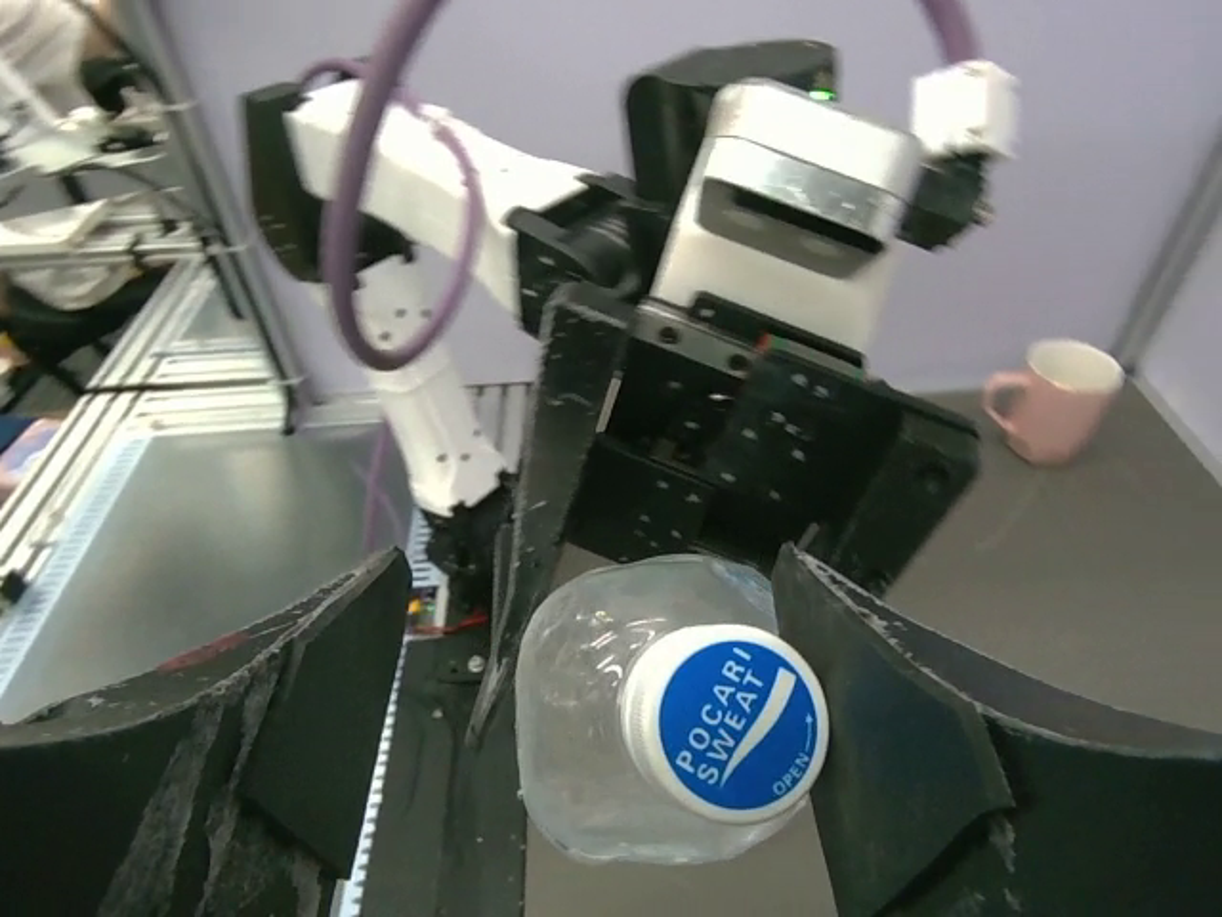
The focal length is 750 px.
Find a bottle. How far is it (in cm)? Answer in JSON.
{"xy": [673, 721], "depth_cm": 11.3}
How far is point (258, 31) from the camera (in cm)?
64.0
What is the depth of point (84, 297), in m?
1.46
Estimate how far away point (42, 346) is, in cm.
153.5
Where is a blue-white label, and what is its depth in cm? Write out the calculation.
Position in the image: (739, 725)
Edge pixels: (680, 668), (796, 784)
Span in pixels = sqrt((796 - 680)**2 + (784 - 668)**2) = 164 px
Physical span ~ 2.5 cm
Depth = focal length * physical span / span in pixels = 750 * 2.5 / 164 = 11.4 cm
